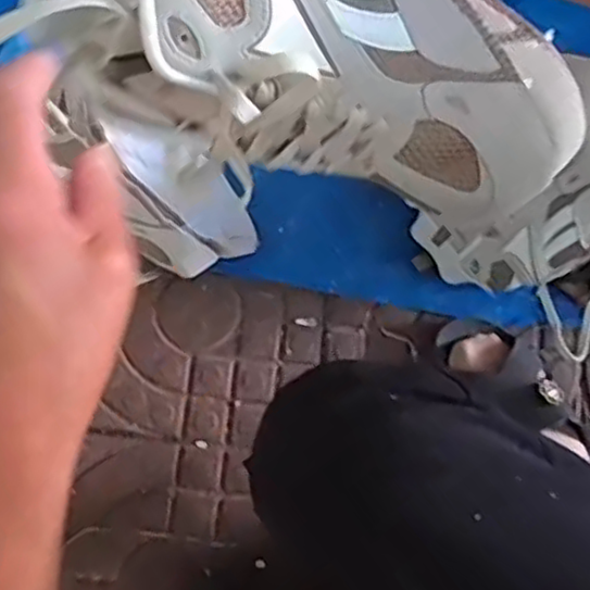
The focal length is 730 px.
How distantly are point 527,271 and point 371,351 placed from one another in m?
0.166

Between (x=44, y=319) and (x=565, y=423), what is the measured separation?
56.2 centimetres

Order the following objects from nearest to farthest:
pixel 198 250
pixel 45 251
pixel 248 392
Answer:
1. pixel 45 251
2. pixel 198 250
3. pixel 248 392

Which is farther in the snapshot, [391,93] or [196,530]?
[196,530]

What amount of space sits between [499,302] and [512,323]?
0.073 feet

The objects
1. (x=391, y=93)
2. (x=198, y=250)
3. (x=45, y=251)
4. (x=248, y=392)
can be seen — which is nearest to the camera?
(x=45, y=251)

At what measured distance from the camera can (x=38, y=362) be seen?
0.206 meters

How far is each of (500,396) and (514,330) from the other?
0.081 metres

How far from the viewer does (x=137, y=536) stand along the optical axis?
2.264 ft

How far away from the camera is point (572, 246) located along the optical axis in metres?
0.635

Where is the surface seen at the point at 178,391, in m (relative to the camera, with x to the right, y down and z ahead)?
(-0.112, 0.090, 0.708)

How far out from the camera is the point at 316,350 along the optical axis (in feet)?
2.397

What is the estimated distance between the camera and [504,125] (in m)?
0.325

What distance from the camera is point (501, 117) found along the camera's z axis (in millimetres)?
322

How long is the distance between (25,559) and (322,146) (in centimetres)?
20.8

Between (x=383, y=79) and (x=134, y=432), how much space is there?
1.603ft

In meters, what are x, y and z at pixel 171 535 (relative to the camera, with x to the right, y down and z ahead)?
(-0.115, 0.216, 0.694)

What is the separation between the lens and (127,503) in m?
0.691

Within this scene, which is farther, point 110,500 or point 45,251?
point 110,500

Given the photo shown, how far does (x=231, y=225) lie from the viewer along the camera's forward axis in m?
0.716

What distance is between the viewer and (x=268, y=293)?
0.728 m

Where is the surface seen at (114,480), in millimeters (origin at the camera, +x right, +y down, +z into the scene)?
(-168, 169, 690)

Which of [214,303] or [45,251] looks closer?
[45,251]
